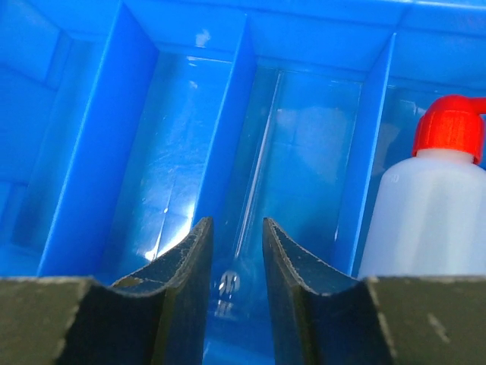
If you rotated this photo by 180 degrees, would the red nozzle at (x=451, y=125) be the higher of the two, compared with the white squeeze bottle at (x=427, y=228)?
no
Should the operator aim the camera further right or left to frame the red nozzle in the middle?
right
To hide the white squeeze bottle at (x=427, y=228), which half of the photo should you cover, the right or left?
right
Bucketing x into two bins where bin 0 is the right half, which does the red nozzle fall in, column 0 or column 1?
column 0
